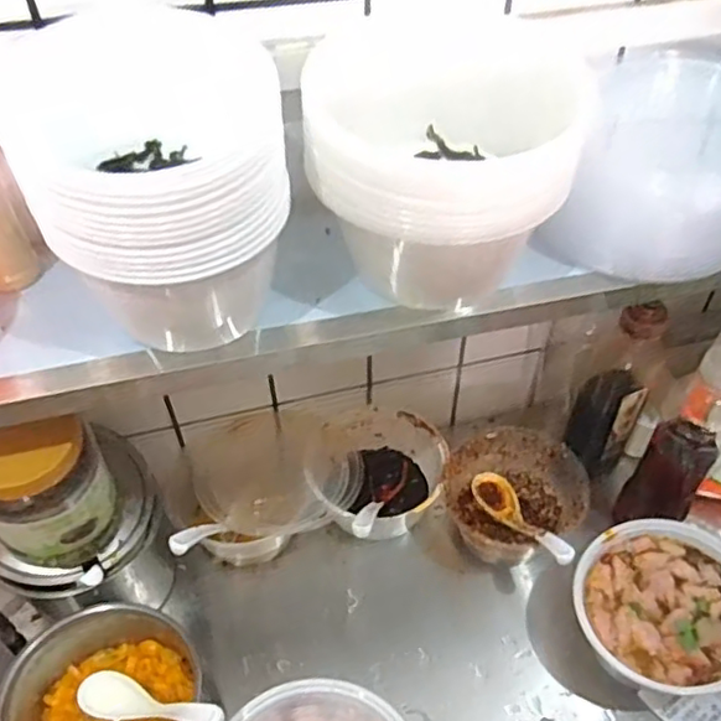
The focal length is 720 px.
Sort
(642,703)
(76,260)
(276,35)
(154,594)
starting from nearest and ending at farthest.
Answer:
(76,260), (276,35), (642,703), (154,594)

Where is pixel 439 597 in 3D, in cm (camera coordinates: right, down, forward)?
(8.1, 24.3, 69.1)

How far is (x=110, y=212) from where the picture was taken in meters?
0.43

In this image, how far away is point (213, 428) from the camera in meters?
0.75

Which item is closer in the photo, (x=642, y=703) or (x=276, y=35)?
(x=276, y=35)

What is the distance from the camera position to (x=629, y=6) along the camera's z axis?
1.939 ft

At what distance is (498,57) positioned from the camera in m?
0.57

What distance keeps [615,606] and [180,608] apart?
0.43 meters

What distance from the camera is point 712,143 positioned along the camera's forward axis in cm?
52.8

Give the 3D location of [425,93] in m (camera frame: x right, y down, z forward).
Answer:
(0.047, -0.173, 0.557)

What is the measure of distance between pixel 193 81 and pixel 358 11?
11.8cm

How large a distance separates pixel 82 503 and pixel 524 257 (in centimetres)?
38.6

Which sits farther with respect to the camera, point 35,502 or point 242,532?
point 242,532

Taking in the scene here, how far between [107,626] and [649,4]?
0.66 metres

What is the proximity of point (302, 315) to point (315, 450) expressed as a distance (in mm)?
264

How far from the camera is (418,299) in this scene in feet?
1.75

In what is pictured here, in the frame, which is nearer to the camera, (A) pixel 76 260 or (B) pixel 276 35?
(A) pixel 76 260

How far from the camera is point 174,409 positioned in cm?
74.0

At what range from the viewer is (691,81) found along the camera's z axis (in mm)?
551

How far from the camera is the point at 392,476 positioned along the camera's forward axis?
2.564 ft

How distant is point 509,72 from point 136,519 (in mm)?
464

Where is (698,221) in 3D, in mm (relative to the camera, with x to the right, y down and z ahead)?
(233, -87, 523)

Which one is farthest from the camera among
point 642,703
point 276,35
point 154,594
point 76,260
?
point 154,594
